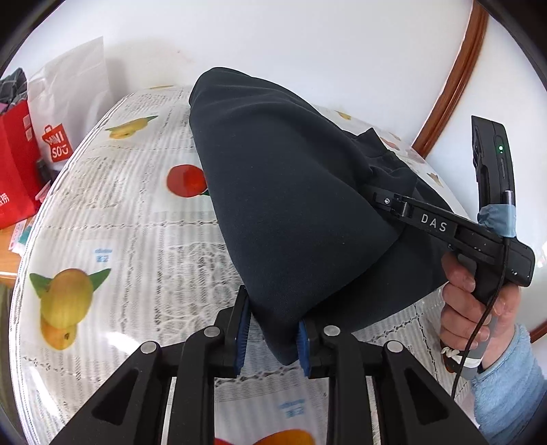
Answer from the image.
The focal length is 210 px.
A string stretched from the spot at pixel (301, 160) to the white tablecloth at (113, 219) would measure one hundred sixty millimetres.
A string stretched from the spot at pixel (127, 141) to the spot at pixel (349, 81) would measure five hundred eighty-four millimetres.
A string stretched from the spot at pixel (237, 371) to the spot at pixel (220, 284) would measure seventy-eight millimetres.
A string stretched from the spot at pixel (331, 259) to the spot at pixel (345, 231) would measure twenty millimetres.
Of the white tablecloth at (113, 219) and the spot at pixel (127, 141), the camera is closer to the white tablecloth at (113, 219).
Of the spot at pixel (237, 371) and the spot at pixel (349, 81), the one nearer the lens is the spot at pixel (237, 371).
